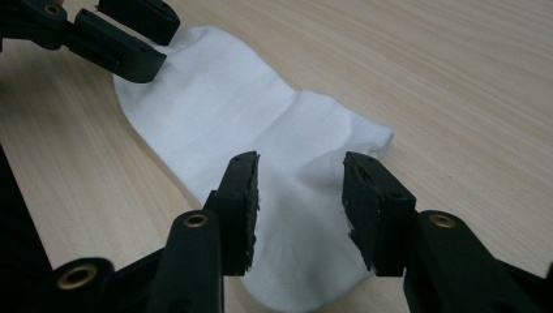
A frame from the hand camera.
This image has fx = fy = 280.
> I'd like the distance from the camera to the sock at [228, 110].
16.2 centimeters
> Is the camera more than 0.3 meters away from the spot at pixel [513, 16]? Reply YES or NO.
NO
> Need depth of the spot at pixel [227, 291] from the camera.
10.4 centimeters
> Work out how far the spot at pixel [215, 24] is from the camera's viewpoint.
20.9 centimeters
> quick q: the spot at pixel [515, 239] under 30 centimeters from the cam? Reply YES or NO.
YES
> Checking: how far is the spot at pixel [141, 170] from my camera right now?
15.1 centimeters
